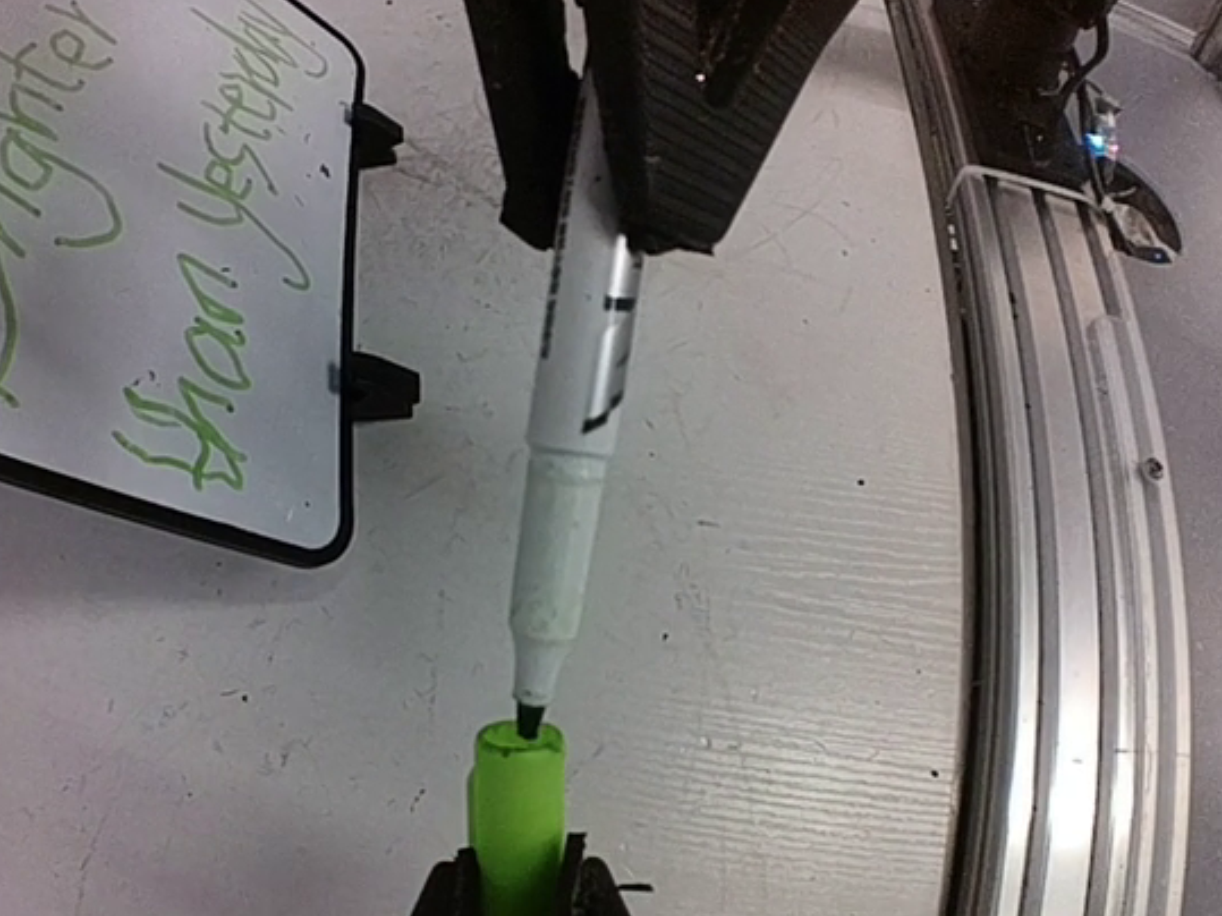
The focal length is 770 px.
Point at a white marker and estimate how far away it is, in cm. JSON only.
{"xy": [579, 388], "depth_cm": 8.0}
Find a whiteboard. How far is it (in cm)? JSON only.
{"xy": [89, 173], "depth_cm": 20.9}
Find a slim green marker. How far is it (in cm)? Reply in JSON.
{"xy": [518, 778], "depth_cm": 8.5}
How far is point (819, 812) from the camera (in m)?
0.233
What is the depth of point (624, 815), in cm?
23.7
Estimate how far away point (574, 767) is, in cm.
24.5
